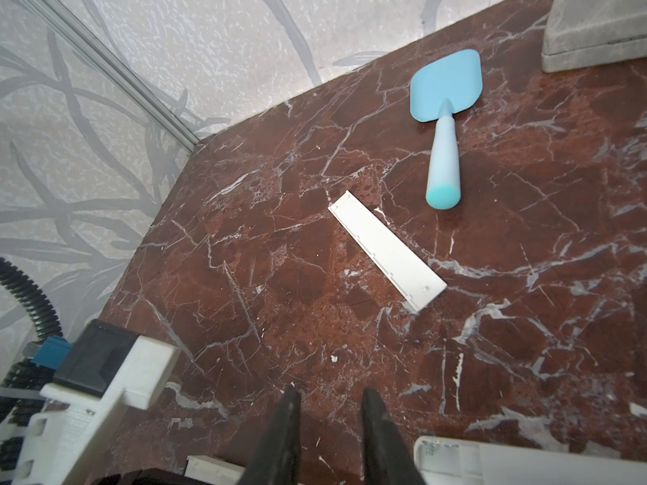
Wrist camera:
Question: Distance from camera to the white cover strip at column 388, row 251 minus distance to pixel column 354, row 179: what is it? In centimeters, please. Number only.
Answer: -7.4

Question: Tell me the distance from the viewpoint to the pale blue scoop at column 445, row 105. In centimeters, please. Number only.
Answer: 28.3

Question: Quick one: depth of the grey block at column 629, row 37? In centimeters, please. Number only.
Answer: 20.6

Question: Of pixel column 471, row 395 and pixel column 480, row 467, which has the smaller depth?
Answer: pixel column 480, row 467

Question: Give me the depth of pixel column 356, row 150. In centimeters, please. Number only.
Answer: 33.9

